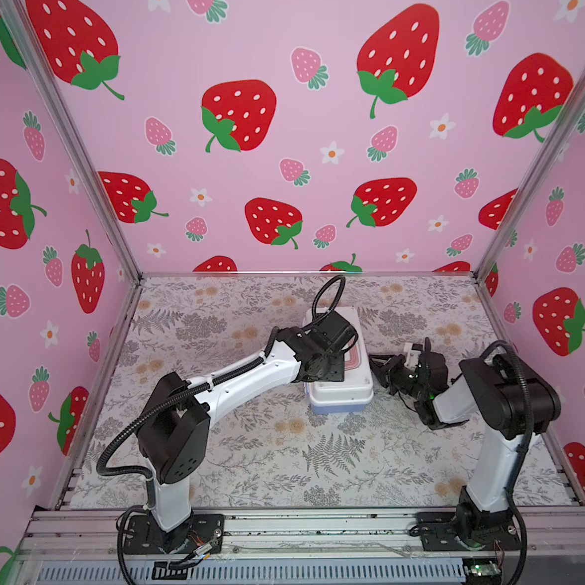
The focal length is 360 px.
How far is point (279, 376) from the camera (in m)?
0.57
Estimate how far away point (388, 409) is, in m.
0.93
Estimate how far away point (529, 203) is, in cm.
103.3
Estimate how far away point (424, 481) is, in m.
0.82
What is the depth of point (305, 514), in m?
0.79
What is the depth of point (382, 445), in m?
0.88
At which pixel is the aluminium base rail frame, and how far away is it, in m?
(376, 529), 0.772 m
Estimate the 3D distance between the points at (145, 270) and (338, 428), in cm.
84.5
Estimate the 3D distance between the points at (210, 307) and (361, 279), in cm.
51.3
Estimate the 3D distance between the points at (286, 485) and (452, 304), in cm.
75.7
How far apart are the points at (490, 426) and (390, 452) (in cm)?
35.6
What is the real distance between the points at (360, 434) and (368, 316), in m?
0.38
